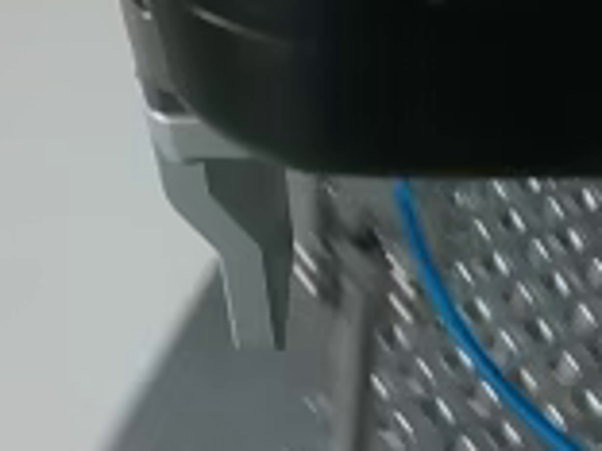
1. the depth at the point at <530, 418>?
Roughly 32.4 cm.
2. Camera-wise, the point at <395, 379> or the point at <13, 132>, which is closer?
The point at <395, 379>.
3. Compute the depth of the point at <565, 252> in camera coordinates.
Roughly 37.4 cm.
